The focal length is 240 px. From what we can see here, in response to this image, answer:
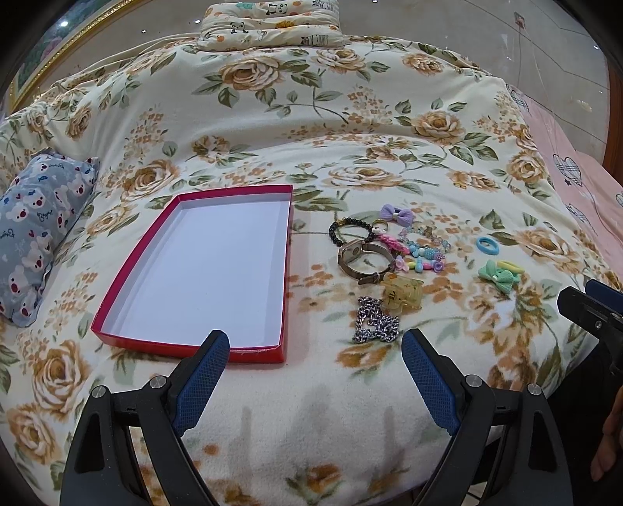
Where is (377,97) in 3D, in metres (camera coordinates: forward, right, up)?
(0.558, 0.181, 0.496)

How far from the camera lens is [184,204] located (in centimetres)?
37.4

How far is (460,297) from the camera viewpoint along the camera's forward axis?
0.206 meters

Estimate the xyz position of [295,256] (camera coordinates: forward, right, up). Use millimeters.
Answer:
(283, -24, 12)

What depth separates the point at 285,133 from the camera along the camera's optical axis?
1.863ft

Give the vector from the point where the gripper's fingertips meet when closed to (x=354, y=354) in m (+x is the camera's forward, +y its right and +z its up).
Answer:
(0.047, 0.031, -0.034)

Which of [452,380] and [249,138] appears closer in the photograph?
[452,380]

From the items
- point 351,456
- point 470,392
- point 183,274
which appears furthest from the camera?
point 183,274

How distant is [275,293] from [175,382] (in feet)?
0.570

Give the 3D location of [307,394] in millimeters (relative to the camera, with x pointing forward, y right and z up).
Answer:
(151, -5, -90)

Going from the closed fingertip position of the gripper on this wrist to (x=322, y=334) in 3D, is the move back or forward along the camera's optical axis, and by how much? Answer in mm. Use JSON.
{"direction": "forward", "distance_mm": 69}

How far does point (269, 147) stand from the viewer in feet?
1.883

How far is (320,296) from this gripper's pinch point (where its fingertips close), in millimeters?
103

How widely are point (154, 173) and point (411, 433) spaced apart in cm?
71.4

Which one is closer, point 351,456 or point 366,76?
point 351,456

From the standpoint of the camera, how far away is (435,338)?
0.176m

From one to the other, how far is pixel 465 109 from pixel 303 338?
838 millimetres

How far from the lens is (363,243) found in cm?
28.2

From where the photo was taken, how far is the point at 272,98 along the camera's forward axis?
51.8cm

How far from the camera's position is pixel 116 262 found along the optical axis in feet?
1.000

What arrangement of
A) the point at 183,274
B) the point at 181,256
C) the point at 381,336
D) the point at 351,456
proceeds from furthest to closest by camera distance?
1. the point at 181,256
2. the point at 183,274
3. the point at 381,336
4. the point at 351,456

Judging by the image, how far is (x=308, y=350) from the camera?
7.34 inches

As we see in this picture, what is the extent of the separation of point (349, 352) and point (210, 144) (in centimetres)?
60.2

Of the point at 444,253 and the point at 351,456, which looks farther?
the point at 444,253

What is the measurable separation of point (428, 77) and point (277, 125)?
0.526m

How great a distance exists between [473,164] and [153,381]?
786 mm

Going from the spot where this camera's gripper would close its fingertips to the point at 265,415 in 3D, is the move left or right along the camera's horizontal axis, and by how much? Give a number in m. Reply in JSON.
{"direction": "left", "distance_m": 0.034}
